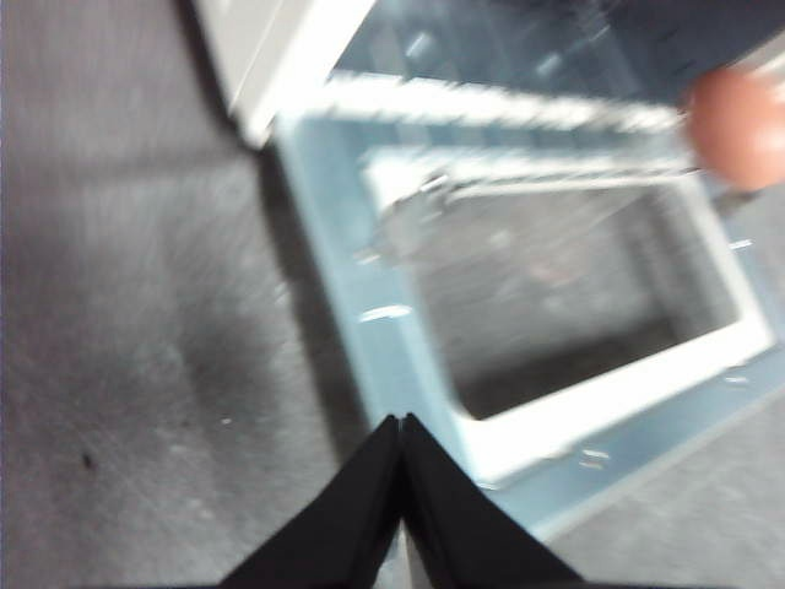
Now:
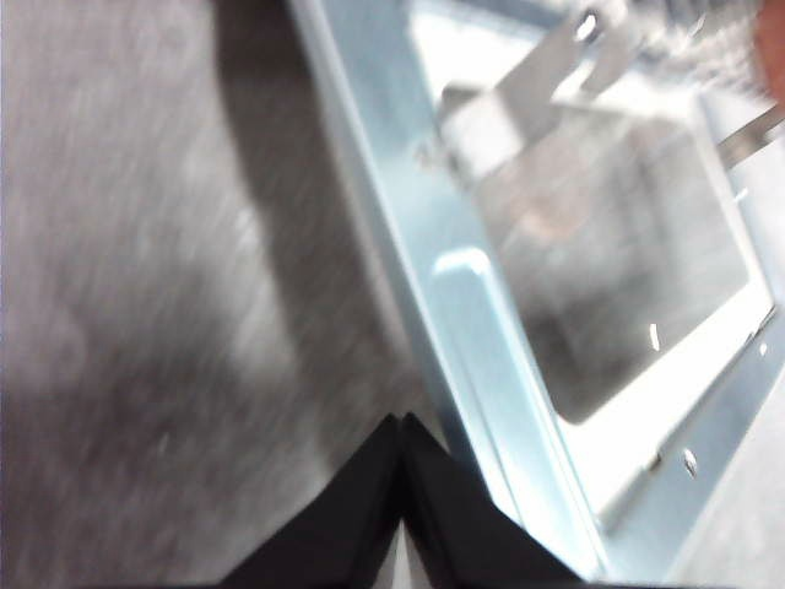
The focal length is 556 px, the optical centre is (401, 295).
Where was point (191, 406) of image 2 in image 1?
[243, 401]
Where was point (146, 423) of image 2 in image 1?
[216, 409]
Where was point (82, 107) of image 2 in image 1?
[183, 234]
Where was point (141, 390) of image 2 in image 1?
[213, 390]
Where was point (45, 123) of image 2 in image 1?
[163, 245]
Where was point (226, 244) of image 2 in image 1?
[267, 305]
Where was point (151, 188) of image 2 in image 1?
[221, 275]
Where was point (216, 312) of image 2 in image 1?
[260, 345]
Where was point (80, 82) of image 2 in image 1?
[182, 221]
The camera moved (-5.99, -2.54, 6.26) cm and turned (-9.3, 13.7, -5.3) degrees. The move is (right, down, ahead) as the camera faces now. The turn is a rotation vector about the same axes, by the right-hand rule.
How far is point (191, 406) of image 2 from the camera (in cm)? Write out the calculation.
Match in image 1: (243, 401)
Lens distortion: small
Corrected for the turn = (243, 401) rotated by (9.3, -13.7, 5.3) degrees = (84, 293)
Disparity in y = 293 − 406 = -113 px
Pixels from centre = 293 − 295 = -2 px
Depth = (focal length × move down − pixels from centre × move ahead) ÷ disparity = (556 × (-2.54) − (-2) × 6.26) ÷ (-113) = (-1412.24 − (-12.52)) ÷ (-113) = -1399.72 ÷ (-113) = 12.4 cm
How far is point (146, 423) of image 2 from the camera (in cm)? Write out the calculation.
Match in image 1: (216, 409)
Lens distortion: small
Corrected for the turn = (216, 409) rotated by (9.3, -13.7, 5.3) degrees = (51, 299)
Disparity in y = 299 − 423 = -124 px
Pixels from centre = 299 − 295 = 4 px
Depth = (focal length × move down − pixels from centre × move ahead) ÷ disparity = (556 × (-2.54) − 4 × 6.26) ÷ (-124) = (-1412.24 − 25.04) ÷ (-124) = -1437.28 ÷ (-124) = 11.6 cm
